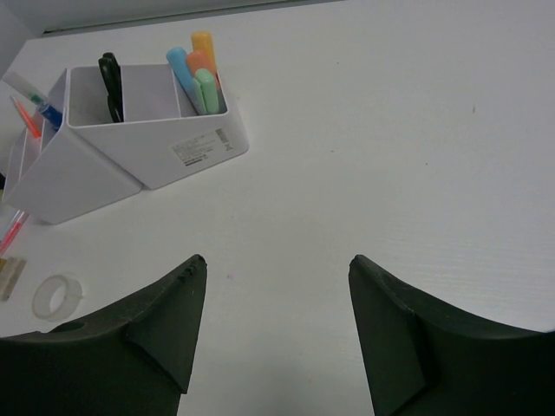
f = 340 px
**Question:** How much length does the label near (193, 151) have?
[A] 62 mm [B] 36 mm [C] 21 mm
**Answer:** [A]

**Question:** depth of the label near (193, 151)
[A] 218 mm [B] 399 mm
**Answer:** [B]

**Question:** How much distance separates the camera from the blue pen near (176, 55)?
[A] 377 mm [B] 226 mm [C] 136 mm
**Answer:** [A]

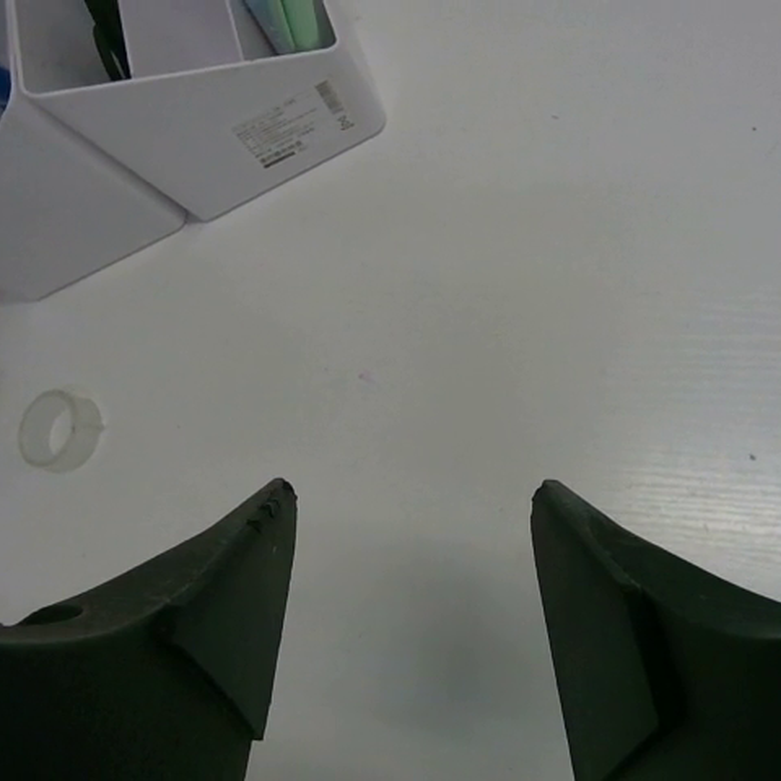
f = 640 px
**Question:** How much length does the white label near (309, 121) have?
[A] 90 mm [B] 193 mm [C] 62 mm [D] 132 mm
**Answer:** [C]

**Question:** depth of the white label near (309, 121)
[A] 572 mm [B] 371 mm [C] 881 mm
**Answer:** [B]

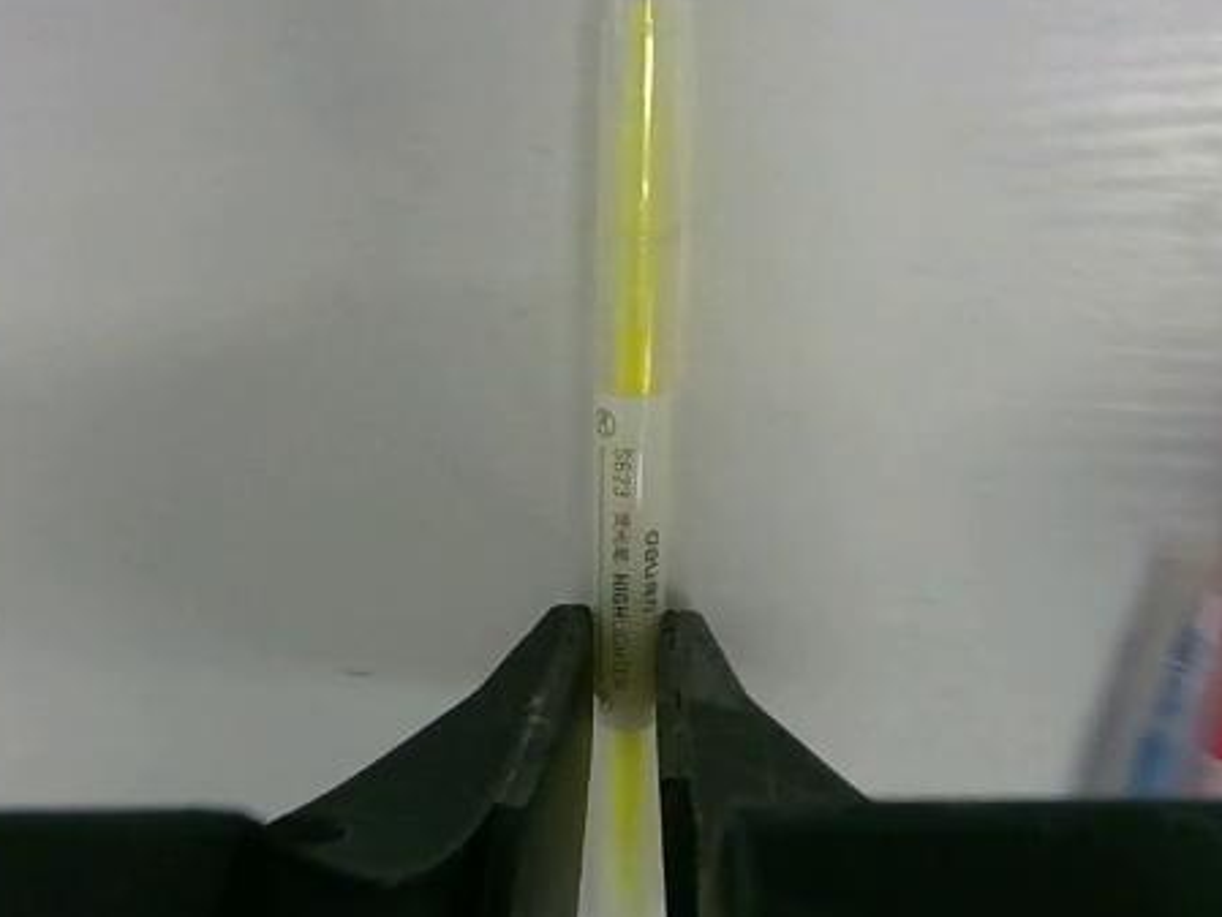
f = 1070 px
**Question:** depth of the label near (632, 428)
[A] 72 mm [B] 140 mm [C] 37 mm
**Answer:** [B]

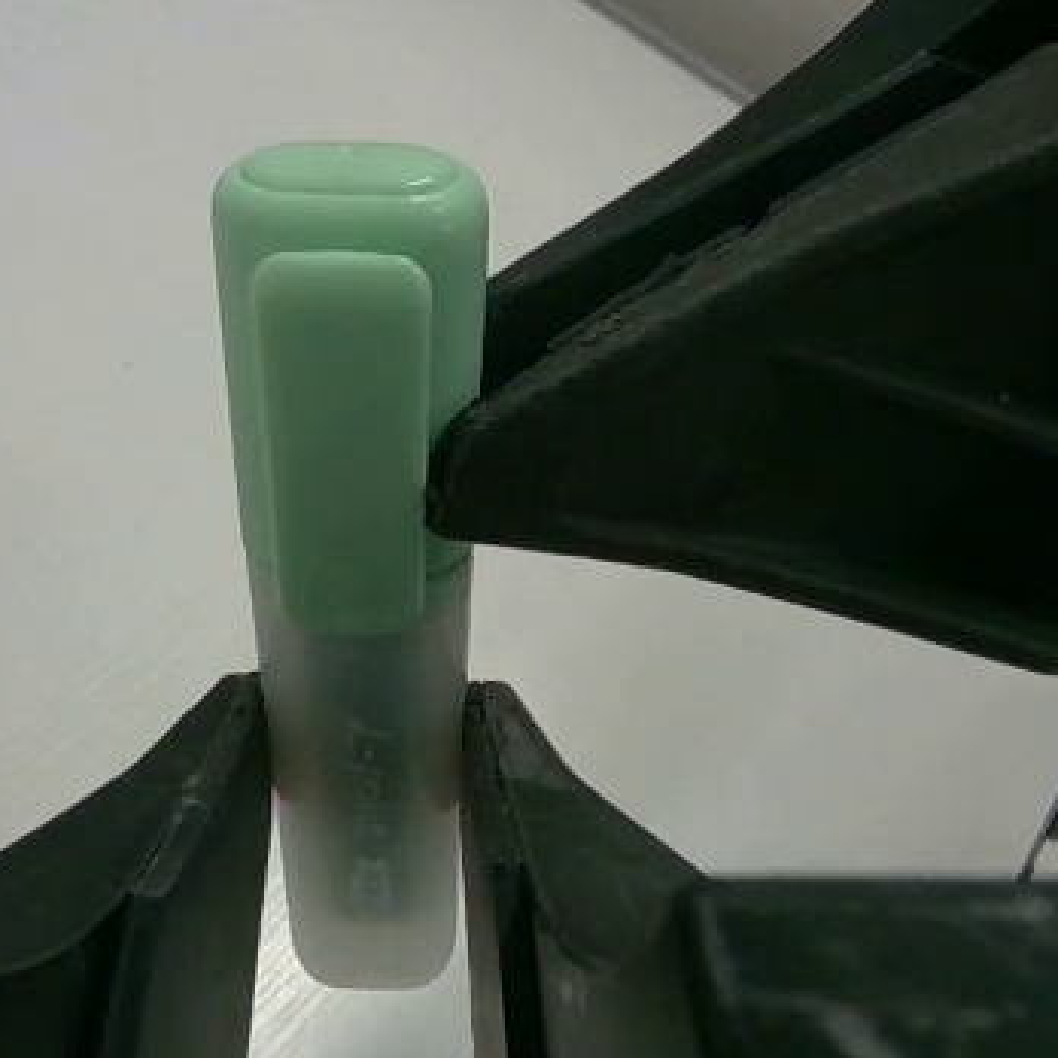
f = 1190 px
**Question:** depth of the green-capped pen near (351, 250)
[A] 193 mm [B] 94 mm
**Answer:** [B]

